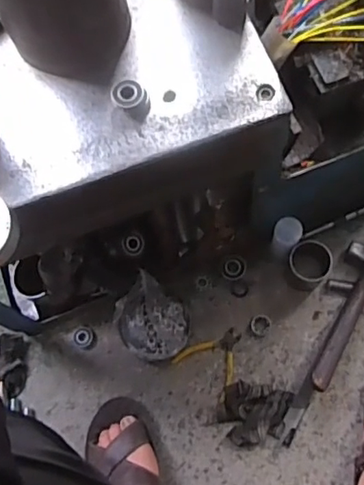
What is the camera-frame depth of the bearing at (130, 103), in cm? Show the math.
Opposite edges: (115, 85), (149, 112)
True size across the line of sight ≈ 4.6 cm
Apparent size = sqrt((149 - 115)^2 + (112 - 85)^2) = 43 px
Focal length ≈ 550 px
Depth = focal length * true size / apparent size = 550 * 4.6 / 43 = 58.8 cm
